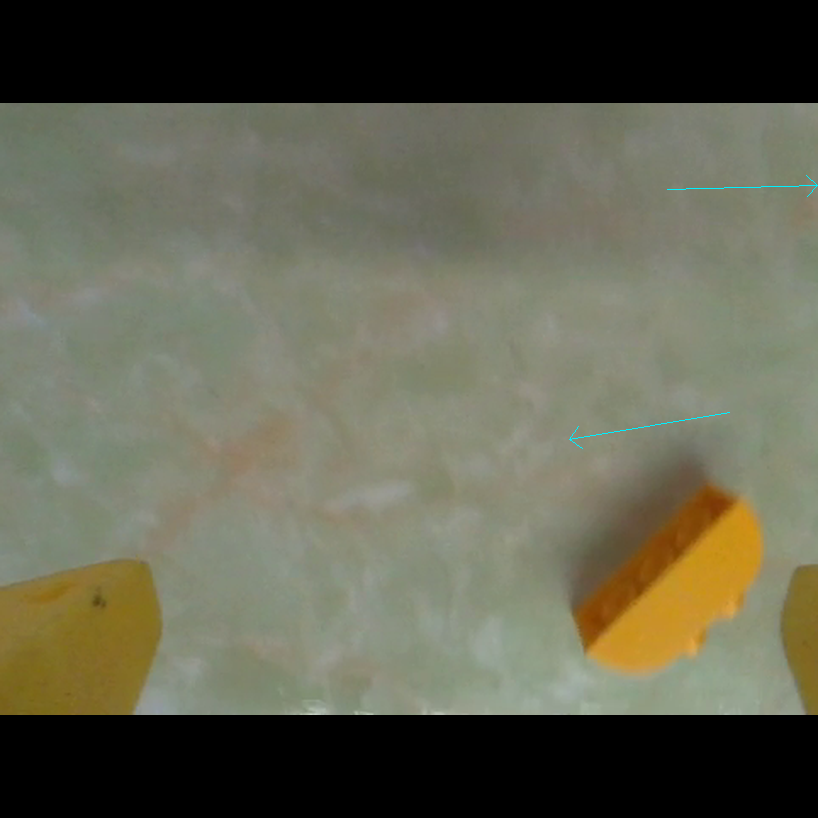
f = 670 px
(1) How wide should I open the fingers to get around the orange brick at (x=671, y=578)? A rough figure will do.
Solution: Something like 3 centimetres.
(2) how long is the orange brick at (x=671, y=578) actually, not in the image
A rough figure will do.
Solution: It's 6 centimetres long.
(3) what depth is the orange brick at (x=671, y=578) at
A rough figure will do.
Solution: Around 19 centimetres.
